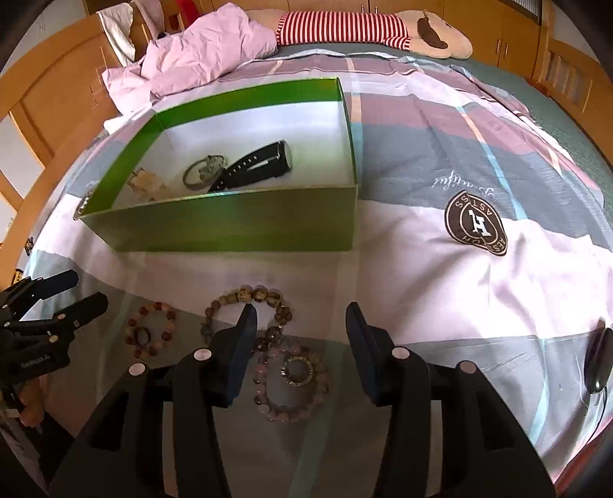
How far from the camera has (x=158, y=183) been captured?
186 mm

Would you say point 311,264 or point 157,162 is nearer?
point 311,264

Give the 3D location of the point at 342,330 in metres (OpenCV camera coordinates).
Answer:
(0.027, 0.056, 0.155)

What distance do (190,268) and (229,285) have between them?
46mm

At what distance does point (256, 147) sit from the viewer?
274 mm

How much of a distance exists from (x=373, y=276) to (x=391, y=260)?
2.0 cm

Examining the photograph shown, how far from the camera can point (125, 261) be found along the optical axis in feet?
0.69

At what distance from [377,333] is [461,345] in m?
0.10

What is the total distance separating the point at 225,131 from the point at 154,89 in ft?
1.23

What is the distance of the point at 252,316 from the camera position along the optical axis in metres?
0.11

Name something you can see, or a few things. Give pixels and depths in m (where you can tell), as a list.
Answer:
- pink bracelet (291, 377)
- watch (257, 167): 0.225 m

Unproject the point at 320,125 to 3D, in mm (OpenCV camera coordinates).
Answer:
(22, -164, 282)

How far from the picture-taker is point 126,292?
0.19 meters

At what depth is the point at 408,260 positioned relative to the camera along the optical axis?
17.5 centimetres

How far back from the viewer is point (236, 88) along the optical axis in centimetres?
42.9

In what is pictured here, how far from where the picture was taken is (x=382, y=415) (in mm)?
121

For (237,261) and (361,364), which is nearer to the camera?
(361,364)

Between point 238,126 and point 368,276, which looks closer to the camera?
point 368,276
